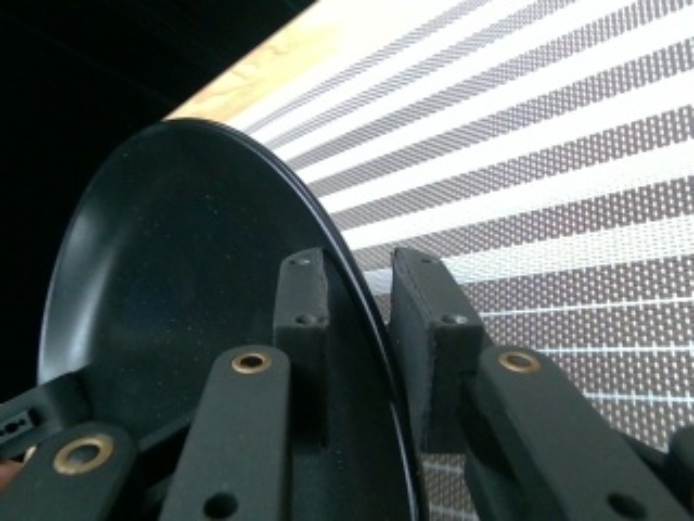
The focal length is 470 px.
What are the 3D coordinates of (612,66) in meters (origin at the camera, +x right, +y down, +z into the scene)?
(0.088, -0.064, 0.161)

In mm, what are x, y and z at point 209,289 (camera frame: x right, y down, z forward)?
(-53, 11, 179)

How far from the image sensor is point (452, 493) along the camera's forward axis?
0.154 m

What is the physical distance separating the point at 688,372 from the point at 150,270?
18.9 cm

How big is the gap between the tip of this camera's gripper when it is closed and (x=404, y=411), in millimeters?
35

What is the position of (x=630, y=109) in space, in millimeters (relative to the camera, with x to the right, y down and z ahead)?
(89, -47, 152)

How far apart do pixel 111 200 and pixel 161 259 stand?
0.040 m

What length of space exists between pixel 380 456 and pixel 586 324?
0.082m

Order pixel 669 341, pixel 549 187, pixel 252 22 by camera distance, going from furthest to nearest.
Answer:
pixel 252 22 → pixel 549 187 → pixel 669 341

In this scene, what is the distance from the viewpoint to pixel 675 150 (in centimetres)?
14.0

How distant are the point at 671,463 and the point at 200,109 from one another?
407mm

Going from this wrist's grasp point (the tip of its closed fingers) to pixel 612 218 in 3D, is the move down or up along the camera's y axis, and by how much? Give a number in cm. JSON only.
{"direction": "up", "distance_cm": 1.9}

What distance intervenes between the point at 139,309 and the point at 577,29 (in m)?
0.206

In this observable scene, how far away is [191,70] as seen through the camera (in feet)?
4.294

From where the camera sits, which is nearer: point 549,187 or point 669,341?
point 669,341

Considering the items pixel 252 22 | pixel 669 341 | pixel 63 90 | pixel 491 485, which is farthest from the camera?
pixel 252 22

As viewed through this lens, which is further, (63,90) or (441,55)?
(63,90)

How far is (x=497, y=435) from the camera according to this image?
0.201 feet

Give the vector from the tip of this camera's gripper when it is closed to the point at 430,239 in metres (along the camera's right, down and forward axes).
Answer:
(0.031, -0.015, 0.078)

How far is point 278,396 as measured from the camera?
0.060 m

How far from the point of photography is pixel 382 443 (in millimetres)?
96

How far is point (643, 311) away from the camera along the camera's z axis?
0.134 metres

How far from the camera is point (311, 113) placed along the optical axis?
0.906 ft

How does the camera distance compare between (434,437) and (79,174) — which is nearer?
(434,437)

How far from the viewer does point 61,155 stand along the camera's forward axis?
1104mm

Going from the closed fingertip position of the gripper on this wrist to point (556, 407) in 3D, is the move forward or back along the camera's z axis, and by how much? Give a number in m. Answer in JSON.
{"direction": "back", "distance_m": 0.052}

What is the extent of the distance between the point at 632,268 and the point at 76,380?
22.4cm
